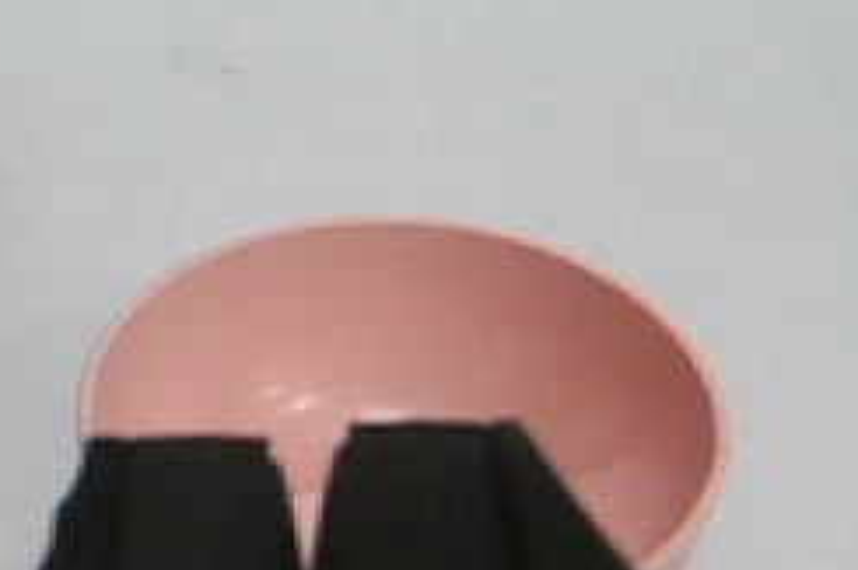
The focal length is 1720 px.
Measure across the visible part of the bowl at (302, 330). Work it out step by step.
True size ≈ 13.1 cm
Edges: (96, 355), (722, 423)
Size in the image = √((722 − 96)² + (423 − 355)²) = 630 px
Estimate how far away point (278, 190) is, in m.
0.539
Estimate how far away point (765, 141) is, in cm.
56.8
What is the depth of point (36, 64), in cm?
61.1
